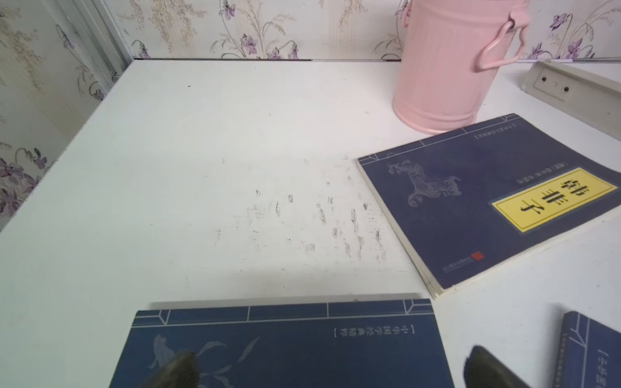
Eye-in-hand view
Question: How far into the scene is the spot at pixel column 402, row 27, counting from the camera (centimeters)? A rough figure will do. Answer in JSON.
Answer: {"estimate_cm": 38}

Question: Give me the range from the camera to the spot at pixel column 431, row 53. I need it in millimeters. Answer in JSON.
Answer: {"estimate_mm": 234}

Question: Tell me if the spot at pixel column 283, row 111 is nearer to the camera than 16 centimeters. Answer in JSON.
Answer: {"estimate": false}

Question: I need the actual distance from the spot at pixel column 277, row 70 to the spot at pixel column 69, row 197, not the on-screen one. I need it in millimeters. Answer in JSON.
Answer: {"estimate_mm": 257}

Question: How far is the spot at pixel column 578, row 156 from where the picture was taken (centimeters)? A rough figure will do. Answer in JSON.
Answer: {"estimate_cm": 22}

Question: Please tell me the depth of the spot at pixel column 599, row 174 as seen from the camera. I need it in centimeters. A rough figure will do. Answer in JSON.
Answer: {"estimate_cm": 21}

